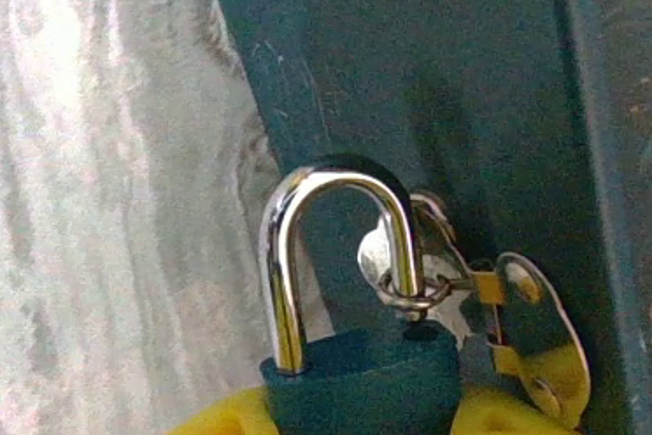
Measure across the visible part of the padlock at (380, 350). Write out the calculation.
Real size: about 2.4 cm
Opposite edges: (261, 367), (454, 341)
Apparent size = sqrt((454 - 261)^2 + (367 - 341)^2) = 195 px
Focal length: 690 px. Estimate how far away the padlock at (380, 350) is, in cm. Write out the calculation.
Depth = focal length * real size / apparent size = 690 * 2.4 / 195 = 8.5 cm
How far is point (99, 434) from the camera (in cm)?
11.6
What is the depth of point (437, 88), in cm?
7.3
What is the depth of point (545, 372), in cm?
7.9
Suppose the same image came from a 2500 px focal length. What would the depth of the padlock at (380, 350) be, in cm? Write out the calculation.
Depth = focal length * real size / apparent size = 2500 * 2.4 / 195 = 30.8 cm
